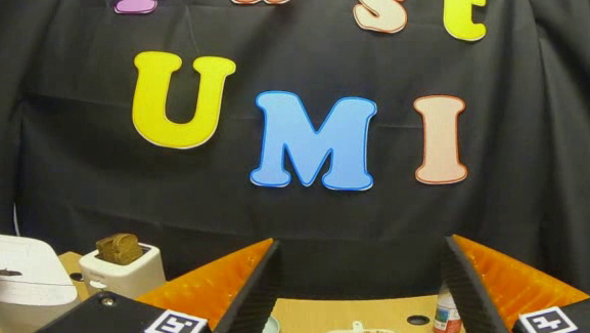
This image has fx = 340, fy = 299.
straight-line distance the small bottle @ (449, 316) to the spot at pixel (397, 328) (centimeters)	15.8
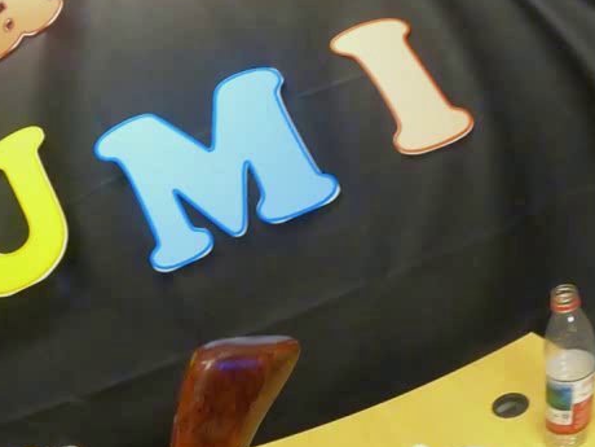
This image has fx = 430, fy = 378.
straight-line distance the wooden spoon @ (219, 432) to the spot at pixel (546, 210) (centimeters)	82.8
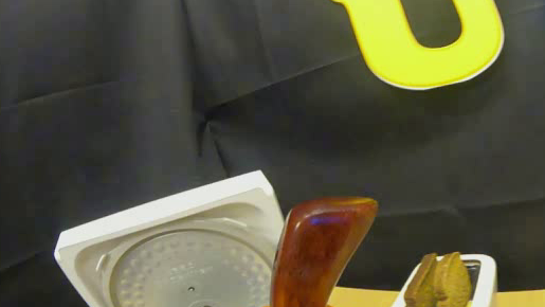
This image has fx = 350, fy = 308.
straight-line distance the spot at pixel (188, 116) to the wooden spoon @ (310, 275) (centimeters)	102.8
